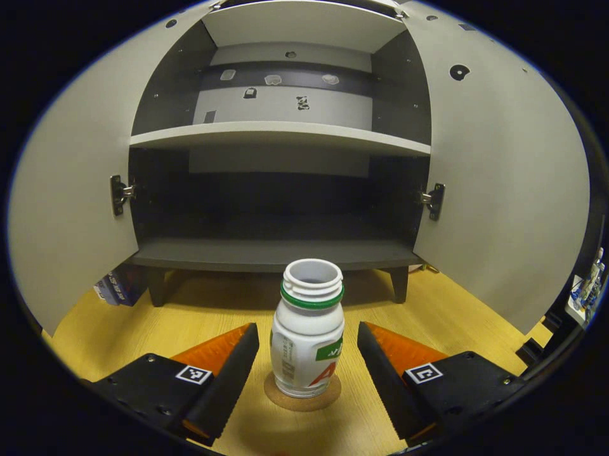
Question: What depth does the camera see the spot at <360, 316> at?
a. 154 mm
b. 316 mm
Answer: b. 316 mm

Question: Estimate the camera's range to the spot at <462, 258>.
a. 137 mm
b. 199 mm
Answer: b. 199 mm

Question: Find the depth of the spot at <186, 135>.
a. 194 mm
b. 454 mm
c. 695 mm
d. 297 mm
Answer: a. 194 mm

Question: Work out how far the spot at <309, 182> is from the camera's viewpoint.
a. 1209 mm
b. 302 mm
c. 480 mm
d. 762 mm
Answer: c. 480 mm

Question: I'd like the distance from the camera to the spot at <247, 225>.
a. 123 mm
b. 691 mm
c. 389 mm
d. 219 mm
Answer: c. 389 mm

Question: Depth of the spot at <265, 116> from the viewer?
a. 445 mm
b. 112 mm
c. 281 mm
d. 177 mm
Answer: a. 445 mm

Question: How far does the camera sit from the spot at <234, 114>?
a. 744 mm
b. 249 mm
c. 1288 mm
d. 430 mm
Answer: d. 430 mm

